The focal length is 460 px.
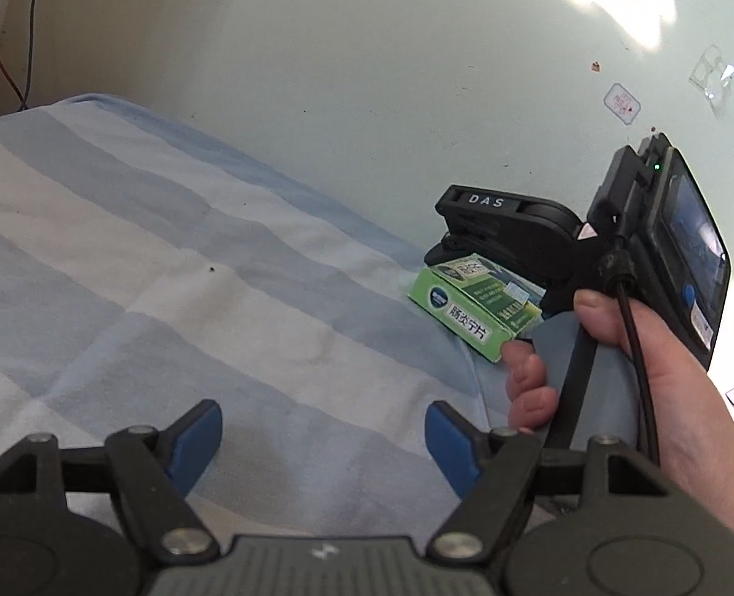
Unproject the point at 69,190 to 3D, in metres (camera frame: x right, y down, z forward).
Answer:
(-0.166, -0.062, 0.217)

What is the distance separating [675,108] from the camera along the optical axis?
0.317 meters

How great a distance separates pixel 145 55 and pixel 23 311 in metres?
0.292

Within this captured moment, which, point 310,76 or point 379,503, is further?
point 310,76

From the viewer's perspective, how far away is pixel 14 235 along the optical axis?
17.1 cm

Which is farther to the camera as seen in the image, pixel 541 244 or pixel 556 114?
pixel 556 114

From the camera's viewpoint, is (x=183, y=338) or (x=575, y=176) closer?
(x=183, y=338)

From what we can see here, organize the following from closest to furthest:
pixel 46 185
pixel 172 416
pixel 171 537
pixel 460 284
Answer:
pixel 171 537 < pixel 172 416 < pixel 46 185 < pixel 460 284

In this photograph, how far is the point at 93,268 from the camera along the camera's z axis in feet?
0.614

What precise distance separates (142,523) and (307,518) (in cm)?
10.3

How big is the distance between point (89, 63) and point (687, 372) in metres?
0.487

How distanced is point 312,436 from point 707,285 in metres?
0.202

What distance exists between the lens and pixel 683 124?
1.061ft

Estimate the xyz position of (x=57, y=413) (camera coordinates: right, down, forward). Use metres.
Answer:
(-0.104, 0.040, 0.128)

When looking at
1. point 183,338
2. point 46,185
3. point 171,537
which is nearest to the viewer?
point 171,537

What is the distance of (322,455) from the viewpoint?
0.587 ft

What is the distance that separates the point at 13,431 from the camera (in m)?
0.113

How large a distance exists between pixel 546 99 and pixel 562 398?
0.267 m

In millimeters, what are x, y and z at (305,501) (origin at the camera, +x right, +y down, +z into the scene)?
(-21, 75, 158)

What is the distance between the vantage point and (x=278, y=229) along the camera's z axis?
30.1cm

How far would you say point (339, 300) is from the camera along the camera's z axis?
0.899 feet

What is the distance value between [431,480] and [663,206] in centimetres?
15.8

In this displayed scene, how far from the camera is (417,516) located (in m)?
0.178
